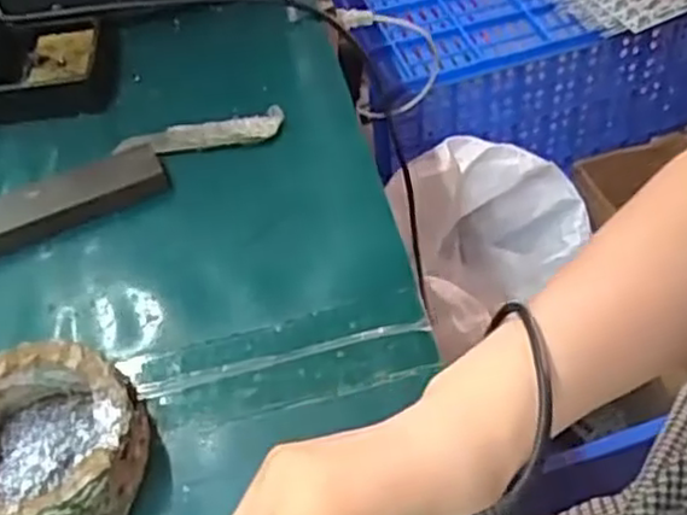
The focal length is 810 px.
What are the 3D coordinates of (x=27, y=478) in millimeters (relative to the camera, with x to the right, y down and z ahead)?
(-132, 92, 341)

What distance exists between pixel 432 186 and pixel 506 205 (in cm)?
13.2

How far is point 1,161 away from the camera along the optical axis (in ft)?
1.633

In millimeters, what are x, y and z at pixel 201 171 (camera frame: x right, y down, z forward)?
(-82, -49, 476)

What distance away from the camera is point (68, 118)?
1.697 ft

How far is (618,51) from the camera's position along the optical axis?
1.085m

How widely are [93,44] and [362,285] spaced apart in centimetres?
25.6

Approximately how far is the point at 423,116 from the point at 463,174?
4.93 inches

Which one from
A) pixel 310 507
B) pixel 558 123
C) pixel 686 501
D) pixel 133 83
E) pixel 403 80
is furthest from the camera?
pixel 558 123

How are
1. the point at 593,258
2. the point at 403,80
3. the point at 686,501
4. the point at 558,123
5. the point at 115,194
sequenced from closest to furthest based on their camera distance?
the point at 593,258, the point at 686,501, the point at 115,194, the point at 403,80, the point at 558,123

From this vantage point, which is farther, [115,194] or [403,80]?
[403,80]

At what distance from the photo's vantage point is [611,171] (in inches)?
43.10

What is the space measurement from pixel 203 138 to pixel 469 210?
52.9 centimetres

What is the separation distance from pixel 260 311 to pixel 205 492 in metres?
0.099

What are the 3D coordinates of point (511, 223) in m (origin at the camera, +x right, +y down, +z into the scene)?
(0.210, -0.042, 1.007)

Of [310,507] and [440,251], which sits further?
[440,251]

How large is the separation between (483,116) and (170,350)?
787mm

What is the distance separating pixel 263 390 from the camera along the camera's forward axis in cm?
37.5

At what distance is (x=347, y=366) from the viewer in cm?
37.7

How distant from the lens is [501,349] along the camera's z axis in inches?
13.08

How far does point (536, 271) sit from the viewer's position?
39.17 inches

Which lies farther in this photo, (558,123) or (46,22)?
(558,123)

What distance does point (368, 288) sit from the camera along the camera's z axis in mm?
407
